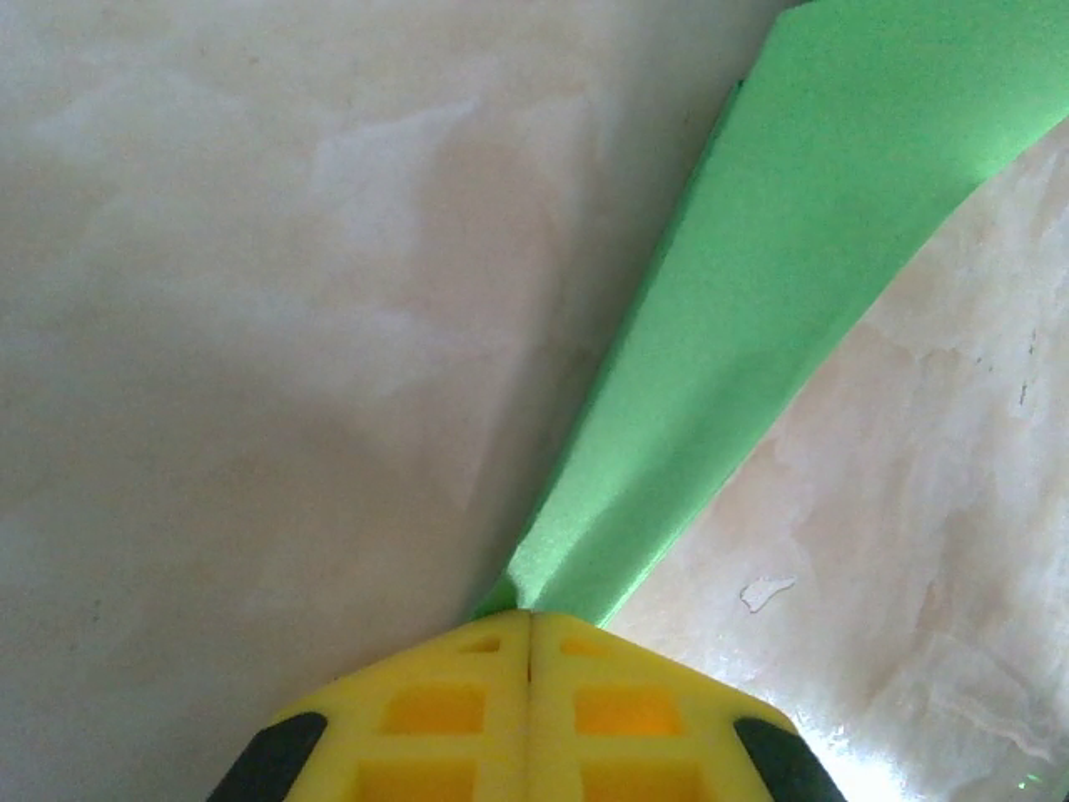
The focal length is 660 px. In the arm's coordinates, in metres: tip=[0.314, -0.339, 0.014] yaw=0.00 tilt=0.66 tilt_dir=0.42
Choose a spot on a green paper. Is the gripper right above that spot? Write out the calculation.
Green paper: pixel (877, 109)
Where the gripper would land: (522, 641)
Offset right in the image ≈ 0.063 m
Offset up in the image ≈ 0.079 m
Image right, in the arm's axes = (cos(yaw), sin(yaw)) = (cos(0.00), sin(0.00)) = (1.000, 0.000)
Image up, in the arm's axes = (-sin(yaw), cos(yaw)) = (0.000, 1.000)
Move = offset right · image right + offset up · image up = 0.063 · (1.000, 0.000) + 0.079 · (0.000, 1.000) = (0.063, 0.079) m
New position = tip + move = (0.314, -0.339) + (0.063, 0.079) = (0.377, -0.260) m
Length of the move = √(0.063² + 0.079²) = 0.101 m
Lined up (within 0.02 m)? 0.101 ≥ 0.02, so no
